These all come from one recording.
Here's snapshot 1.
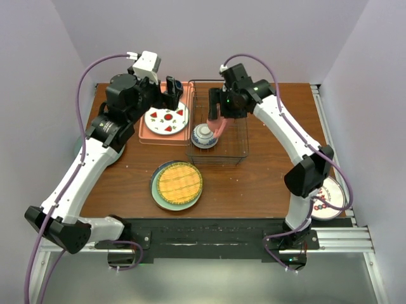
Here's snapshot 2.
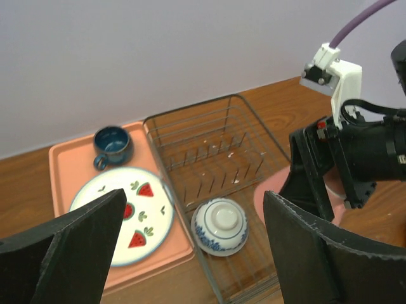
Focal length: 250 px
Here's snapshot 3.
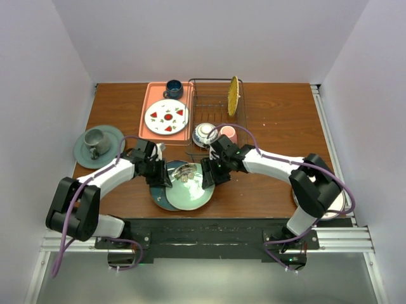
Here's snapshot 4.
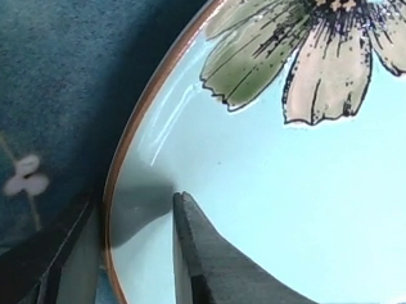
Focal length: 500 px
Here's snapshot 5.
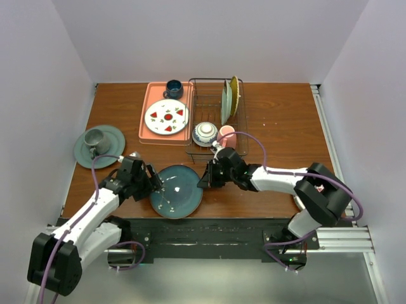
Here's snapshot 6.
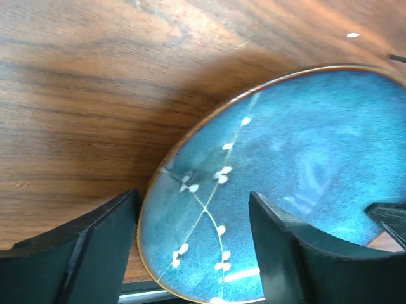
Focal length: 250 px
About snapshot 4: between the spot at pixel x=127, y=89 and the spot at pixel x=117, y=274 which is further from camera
spot at pixel x=117, y=274
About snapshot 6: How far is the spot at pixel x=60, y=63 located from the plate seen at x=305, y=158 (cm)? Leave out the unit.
16.3
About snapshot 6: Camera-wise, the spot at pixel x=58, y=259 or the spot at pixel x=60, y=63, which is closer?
spot at pixel x=58, y=259
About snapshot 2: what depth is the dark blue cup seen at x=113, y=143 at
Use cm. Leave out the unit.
57.3
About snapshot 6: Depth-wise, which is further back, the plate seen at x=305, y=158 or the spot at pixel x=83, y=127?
plate seen at x=305, y=158
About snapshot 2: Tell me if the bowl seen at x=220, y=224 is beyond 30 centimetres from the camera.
Yes.
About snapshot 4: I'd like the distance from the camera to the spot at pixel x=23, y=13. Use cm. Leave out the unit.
9.1
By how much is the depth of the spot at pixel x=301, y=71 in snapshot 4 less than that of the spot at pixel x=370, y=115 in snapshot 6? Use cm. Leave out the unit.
2.9
